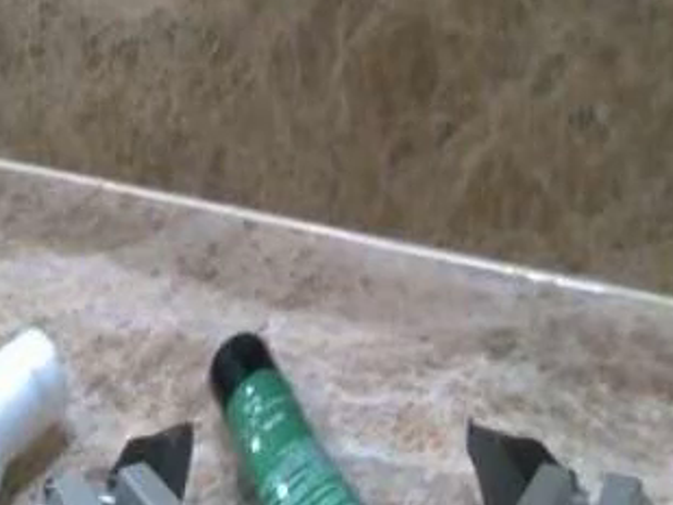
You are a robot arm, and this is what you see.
1. How far away does the small green tube seen at x=286, y=466 sit from the point where this was shot?
about 8.6 inches
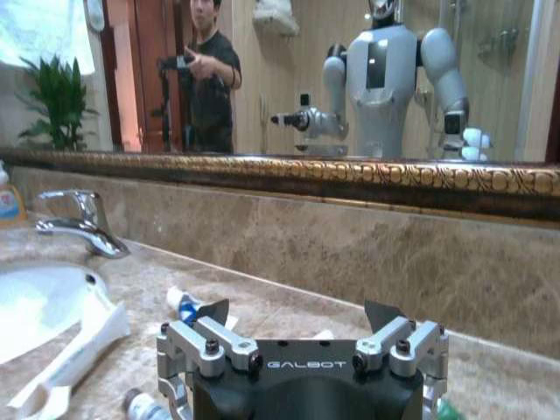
2. How far away does the tube seen at x=183, y=303 sit from the point where this was shot?
about 17.6 inches
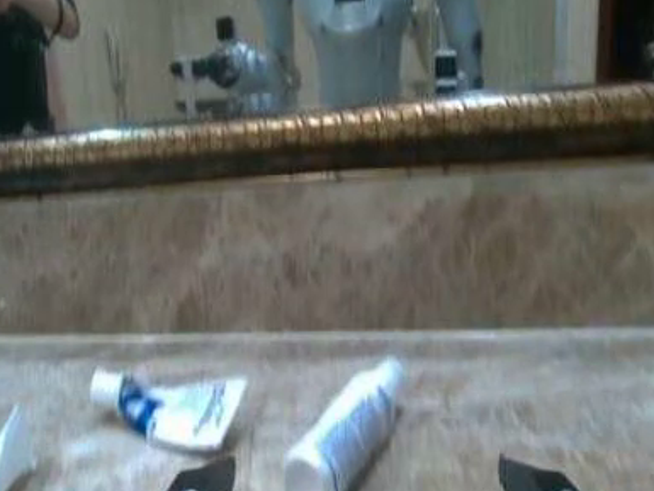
3. How far away does point x=381, y=242 sit from the point where this was shot?
about 22.5 inches
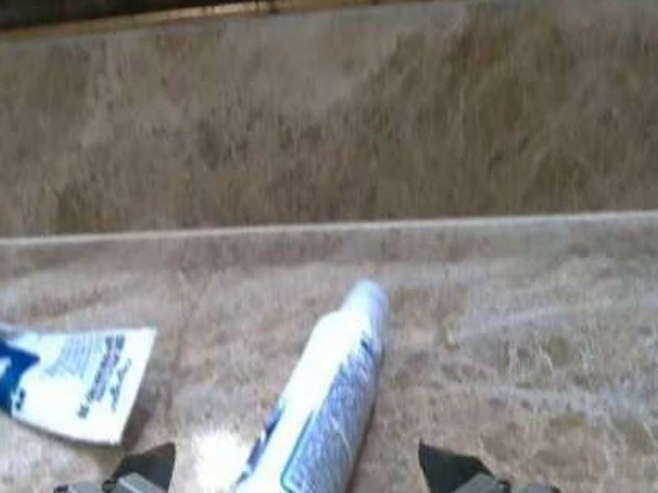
4. How far away does point x=237, y=2 sit from the point where this was shot?
about 14.5 inches
